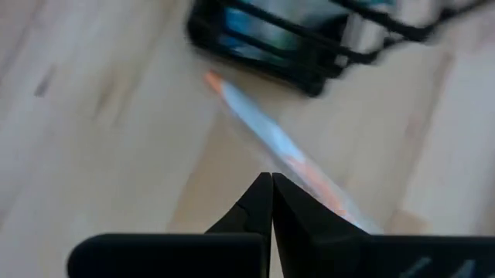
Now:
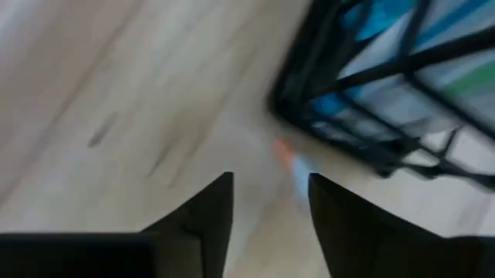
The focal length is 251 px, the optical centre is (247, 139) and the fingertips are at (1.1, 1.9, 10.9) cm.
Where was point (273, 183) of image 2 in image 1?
[208, 120]
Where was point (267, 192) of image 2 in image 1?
[204, 129]
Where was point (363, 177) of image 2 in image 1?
[298, 101]
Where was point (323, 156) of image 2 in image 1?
[258, 85]
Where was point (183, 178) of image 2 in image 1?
[125, 120]
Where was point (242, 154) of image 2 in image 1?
[178, 93]
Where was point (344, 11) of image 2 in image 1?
out of view
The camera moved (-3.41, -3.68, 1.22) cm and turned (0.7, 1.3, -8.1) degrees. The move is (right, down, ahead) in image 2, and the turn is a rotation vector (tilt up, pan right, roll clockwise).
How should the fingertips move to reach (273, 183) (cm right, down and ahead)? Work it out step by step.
Match in image 1: (208, 120)
Lens distortion: small
With the camera's turn undone = (208, 120) rotated by (-0.7, -1.3, 8.1) degrees = (205, 117)
Disparity in x = 205 − 273 = -68 px
Pixels from centre = 205 − 247 = -42 px
Depth = (focal length × move right − pixels from centre × move ahead) ÷ disparity = (251 × (-3.41) − (-42) × 1.22) ÷ (-68) = (-855.91 − (-51.24)) ÷ (-68) = -804.67 ÷ (-68) = 11.8 cm
Right of the camera = (x − centre x) × depth ÷ focal length = (273 − 247) × 11.8 ÷ 251 = 1.2 cm
Down from the camera = (y − centre y) × depth ÷ focal length = (183 − 139) × 11.8 ÷ 251 = 2.1 cm
Offset = (right, down, depth) − fingertips = (1.2, 2.1, 11.8) − (1.1, 1.9, 10.9) = (0.1, 0.2, 0.9) cm
Is that point where the fingertips would close? maybe
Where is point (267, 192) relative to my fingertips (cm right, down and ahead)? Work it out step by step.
Match in image 1: (204, 129)
Lens distortion: small
With the camera's turn undone = (204, 129) rotated by (-0.7, -1.3, 8.1) degrees = (200, 126)
Disparity in x = 200 − 267 = -67 px
Pixels from centre = 200 − 247 = -47 px
Depth = (focal length × move right − pixels from centre × move ahead) ÷ disparity = (251 × (-3.41) − (-47) × 1.22) ÷ (-67) = (-855.91 − (-57.34)) ÷ (-67) = -798.57 ÷ (-67) = 11.9 cm
Right of the camera = (x − centre x) × depth ÷ focal length = (267 − 247) × 11.9 ÷ 251 = 0.9 cm
Down from the camera = (y − centre y) × depth ÷ focal length = (192 − 139) × 11.9 ÷ 251 = 2.5 cm
Offset = (right, down, depth) − fingertips = (0.9, 2.5, 11.9) − (1.1, 1.9, 10.9) = (-0.2, 0.6, 1.0) cm
Is that point where the fingertips would close? maybe
